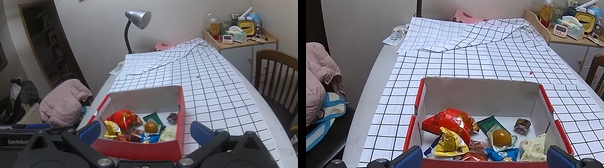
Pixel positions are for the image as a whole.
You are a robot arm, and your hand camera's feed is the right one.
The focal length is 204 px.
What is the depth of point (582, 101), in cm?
63.0
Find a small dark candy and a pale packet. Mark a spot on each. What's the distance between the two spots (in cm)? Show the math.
Small dark candy: at (521, 126), depth ≈ 47.2 cm
Pale packet: at (533, 149), depth ≈ 39.7 cm
Difference in the image plane ≈ 4.0 cm
Depth difference = 47.2 − 39.7 = 7.5 cm
Distance = √(difference in the image plane² + depth difference²) = √(4.0² + 7.5²) = 8.5 cm
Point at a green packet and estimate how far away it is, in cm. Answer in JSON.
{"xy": [490, 126], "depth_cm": 48.1}
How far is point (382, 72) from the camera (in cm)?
63.0
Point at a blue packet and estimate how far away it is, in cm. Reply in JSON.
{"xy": [503, 153], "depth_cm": 39.5}
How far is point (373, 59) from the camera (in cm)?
112.1
